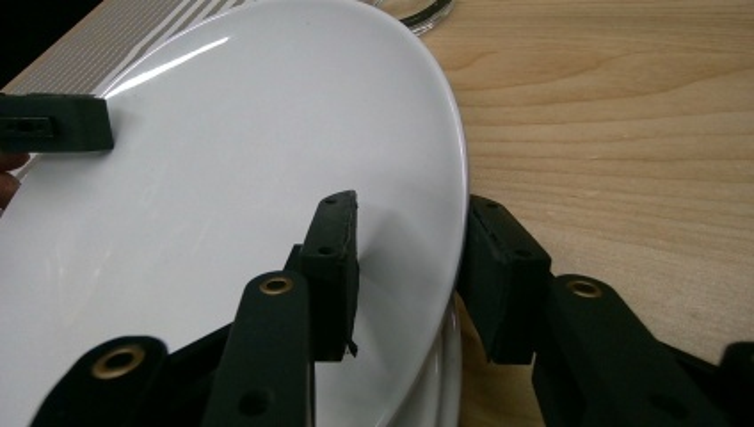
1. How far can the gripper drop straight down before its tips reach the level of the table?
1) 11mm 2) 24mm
2
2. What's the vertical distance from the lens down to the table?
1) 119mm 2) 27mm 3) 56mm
1
